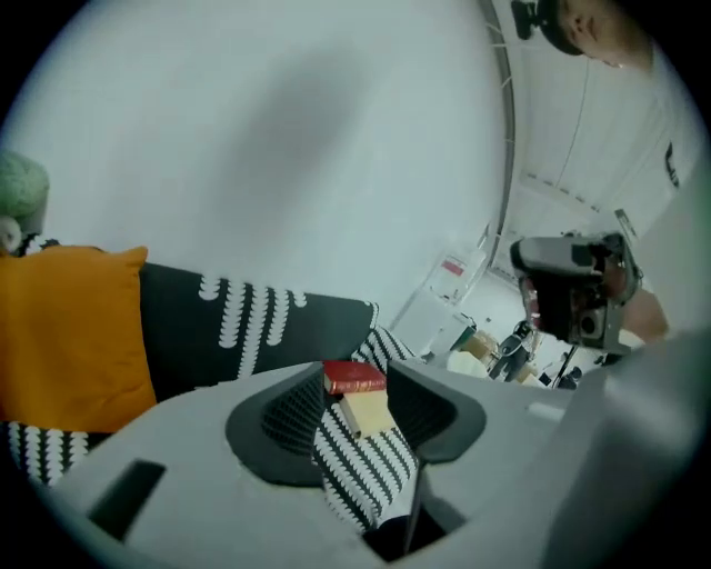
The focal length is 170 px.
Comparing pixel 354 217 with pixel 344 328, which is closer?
pixel 354 217

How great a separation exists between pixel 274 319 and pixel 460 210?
4.613ft

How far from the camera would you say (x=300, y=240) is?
48.3cm

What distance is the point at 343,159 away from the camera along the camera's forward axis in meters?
0.431

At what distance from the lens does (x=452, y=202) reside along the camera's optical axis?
98.8 cm

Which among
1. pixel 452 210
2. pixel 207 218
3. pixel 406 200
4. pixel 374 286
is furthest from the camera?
pixel 452 210

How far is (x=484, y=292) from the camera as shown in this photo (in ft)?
16.522

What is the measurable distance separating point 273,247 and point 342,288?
0.349 meters

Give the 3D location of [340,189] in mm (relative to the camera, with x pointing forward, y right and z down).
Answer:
(479, -48, -283)

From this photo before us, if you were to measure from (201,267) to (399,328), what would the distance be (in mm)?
1295

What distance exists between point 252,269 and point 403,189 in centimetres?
64.8

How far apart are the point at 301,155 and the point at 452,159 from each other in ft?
2.864

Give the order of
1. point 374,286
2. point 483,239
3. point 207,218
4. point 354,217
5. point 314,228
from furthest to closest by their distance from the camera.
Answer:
point 483,239, point 374,286, point 354,217, point 314,228, point 207,218

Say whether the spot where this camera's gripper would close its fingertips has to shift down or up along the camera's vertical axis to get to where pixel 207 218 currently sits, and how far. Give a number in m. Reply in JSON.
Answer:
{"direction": "up", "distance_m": 0.193}

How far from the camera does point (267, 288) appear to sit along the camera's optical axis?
469mm

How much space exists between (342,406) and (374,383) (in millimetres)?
156

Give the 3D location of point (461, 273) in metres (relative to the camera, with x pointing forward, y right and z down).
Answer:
(1.085, 0.752, -0.053)

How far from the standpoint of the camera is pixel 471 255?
1.084 metres

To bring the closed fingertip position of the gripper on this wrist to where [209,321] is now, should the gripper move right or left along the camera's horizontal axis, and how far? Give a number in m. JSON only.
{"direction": "left", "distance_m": 0.364}

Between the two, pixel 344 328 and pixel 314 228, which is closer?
pixel 314 228

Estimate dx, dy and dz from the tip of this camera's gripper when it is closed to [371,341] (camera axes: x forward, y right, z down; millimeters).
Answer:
(759, 76, 270)

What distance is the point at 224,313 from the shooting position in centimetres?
35.6

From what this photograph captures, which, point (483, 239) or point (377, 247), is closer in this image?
point (377, 247)

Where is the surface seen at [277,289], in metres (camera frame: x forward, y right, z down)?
(0.498, -0.246, 0.025)

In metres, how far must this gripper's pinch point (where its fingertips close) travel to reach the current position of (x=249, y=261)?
0.431

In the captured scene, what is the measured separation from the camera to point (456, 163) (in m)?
0.789

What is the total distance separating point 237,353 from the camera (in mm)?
396
